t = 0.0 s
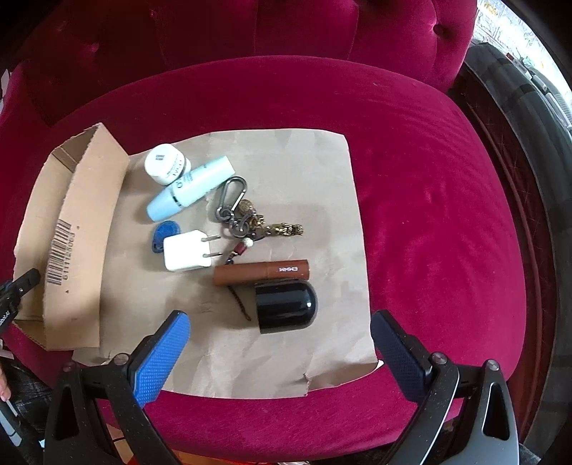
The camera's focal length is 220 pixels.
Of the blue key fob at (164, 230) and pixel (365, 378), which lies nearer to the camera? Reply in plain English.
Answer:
In the depth comparison of the blue key fob at (164, 230) and pixel (365, 378), the closer one is pixel (365, 378).
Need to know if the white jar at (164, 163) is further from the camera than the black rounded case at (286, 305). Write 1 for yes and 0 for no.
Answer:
1
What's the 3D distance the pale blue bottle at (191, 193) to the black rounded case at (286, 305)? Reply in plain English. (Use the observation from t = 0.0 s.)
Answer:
A straight line from the pale blue bottle at (191, 193) to the black rounded case at (286, 305) would be 12.3cm long.
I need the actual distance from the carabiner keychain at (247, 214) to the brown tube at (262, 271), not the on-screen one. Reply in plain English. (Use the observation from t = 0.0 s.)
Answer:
From the carabiner keychain at (247, 214) to the brown tube at (262, 271) it is 5.4cm.
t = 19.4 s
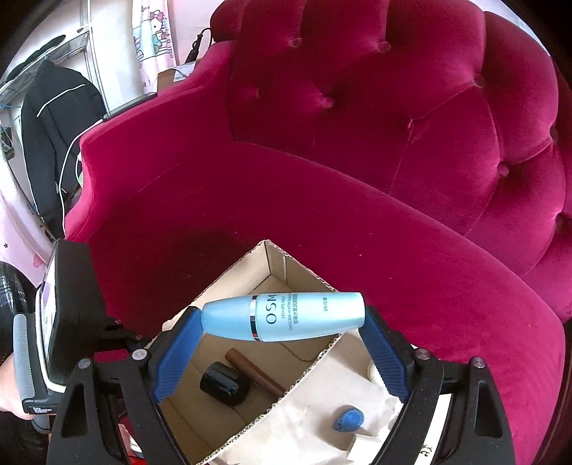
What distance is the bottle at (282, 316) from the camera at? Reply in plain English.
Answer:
The distance from the camera to the bottle at (282, 316) comes out to 10.0cm.
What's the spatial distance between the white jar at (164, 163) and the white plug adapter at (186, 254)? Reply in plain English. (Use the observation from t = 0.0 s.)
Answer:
A string stretched from the white jar at (164, 163) to the white plug adapter at (186, 254) would measure 8.7cm.
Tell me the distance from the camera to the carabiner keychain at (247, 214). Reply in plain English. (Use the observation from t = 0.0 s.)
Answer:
The camera is separated from the carabiner keychain at (247, 214) by 18.4cm.
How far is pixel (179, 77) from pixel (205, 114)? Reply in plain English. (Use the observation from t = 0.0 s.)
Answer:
The real-world distance between pixel (179, 77) and pixel (205, 114) is approximately 15.0cm.
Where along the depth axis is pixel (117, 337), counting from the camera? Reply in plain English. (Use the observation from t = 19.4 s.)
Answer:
The distance from the camera to pixel (117, 337) is 14.5cm.
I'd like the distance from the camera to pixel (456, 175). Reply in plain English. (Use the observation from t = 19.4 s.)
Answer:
The z-distance from the camera to pixel (456, 175) is 26.8cm.
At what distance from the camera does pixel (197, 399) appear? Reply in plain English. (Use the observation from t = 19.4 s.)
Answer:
The distance between the lens and pixel (197, 399) is 18.0cm.
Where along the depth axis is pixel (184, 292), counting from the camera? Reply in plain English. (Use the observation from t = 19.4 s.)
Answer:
From the lens, pixel (184, 292) is about 26.5cm away.
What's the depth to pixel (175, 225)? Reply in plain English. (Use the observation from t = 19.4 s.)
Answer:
Pixel (175, 225) appears at a camera distance of 34.2cm.
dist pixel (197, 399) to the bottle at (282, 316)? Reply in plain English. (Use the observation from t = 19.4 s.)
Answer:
The vector from pixel (197, 399) to the bottle at (282, 316) has a length of 17.9cm.
